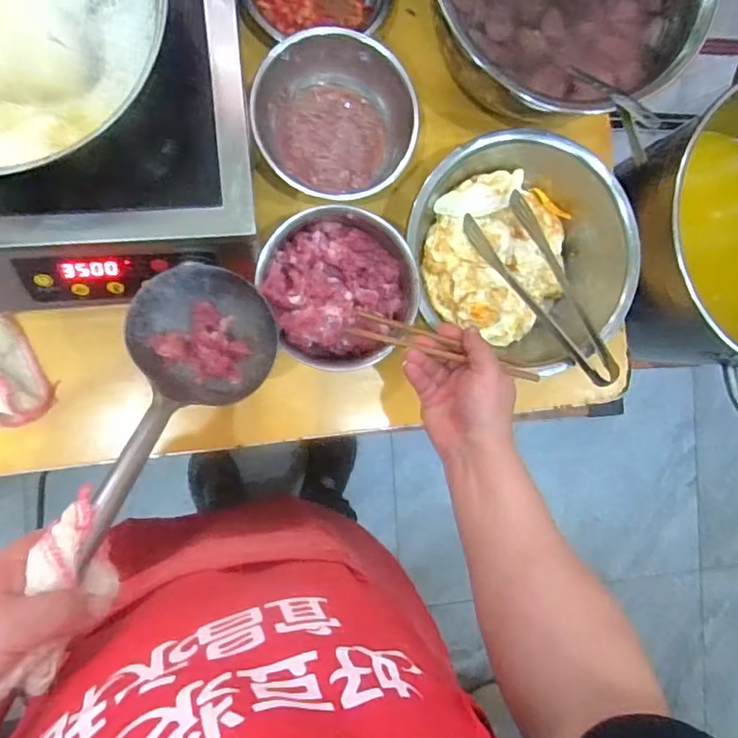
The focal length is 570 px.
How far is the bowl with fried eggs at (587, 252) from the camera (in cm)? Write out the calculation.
Endpoints: (455, 149), (616, 332)
Real span ≈ 27.3 cm
Apparent span = √((616 - 455)² + (332 - 149)²) = 244 px
Distance = focal length · real span / apparent span = 570 · 27.3 / 244 = 63.8 cm
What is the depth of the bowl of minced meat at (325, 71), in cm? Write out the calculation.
Endpoints: (335, 26), (335, 200)
Real span ≈ 18.6 cm
Apparent span = 200 - 26 = 174 px
Distance = focal length · real span / apparent span = 570 · 18.6 / 174 = 60.9 cm
